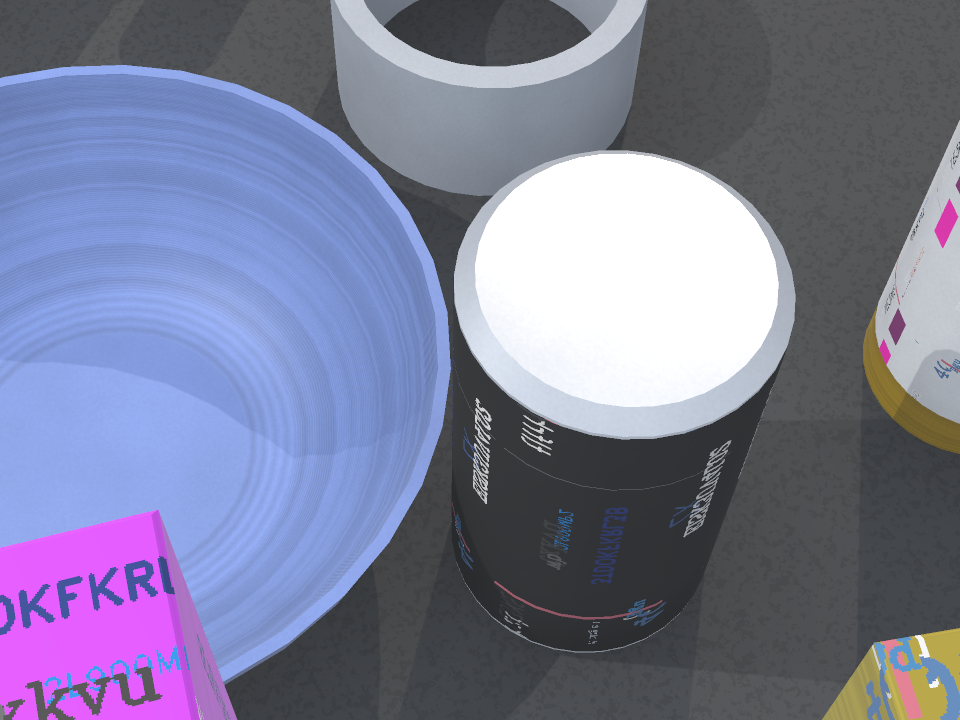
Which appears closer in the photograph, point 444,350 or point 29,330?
point 444,350

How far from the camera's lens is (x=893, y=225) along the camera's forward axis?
45.4 centimetres

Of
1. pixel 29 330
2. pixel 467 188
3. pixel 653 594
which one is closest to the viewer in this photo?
pixel 653 594

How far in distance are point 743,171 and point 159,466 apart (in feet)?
0.628

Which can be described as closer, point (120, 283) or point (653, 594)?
point (653, 594)

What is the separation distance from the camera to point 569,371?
285mm

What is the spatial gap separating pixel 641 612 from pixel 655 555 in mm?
34

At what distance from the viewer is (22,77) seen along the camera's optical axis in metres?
0.407

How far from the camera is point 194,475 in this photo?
0.404 meters

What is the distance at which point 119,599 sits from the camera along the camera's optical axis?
16.6 centimetres

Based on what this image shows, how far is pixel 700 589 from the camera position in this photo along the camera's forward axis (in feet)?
1.295

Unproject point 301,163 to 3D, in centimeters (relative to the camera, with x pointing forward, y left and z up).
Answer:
(40.9, 4.7, 5.2)

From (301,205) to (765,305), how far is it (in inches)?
6.33

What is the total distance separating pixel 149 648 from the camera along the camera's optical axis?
163mm

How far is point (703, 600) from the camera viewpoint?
0.393 m

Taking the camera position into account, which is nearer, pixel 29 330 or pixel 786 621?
pixel 786 621

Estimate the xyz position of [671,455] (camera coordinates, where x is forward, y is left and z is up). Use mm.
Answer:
(292, -36, -18)

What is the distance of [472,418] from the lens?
1.027 feet

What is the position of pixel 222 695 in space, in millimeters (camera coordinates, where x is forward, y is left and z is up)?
(212, 35, -46)

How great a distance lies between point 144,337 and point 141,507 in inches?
2.02

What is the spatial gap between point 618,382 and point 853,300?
177 millimetres

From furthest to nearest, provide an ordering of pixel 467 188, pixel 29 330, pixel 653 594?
pixel 467 188 → pixel 29 330 → pixel 653 594

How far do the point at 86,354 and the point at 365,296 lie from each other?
80 millimetres
